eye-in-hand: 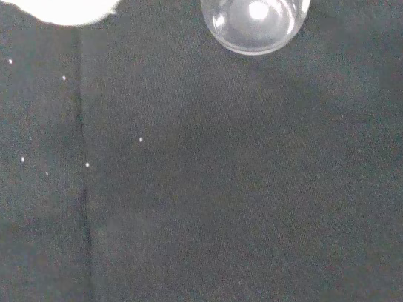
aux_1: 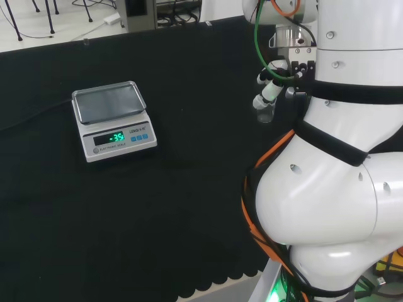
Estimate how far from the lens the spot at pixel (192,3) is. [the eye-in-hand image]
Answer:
23.4 cm
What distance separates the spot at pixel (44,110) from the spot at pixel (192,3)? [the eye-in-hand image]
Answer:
9.1 cm
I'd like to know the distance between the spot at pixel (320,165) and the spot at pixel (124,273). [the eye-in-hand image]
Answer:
9.4 cm
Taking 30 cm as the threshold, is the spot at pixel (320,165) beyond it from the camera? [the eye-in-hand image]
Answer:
no
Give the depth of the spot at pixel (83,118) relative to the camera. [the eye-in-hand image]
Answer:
21.3 cm
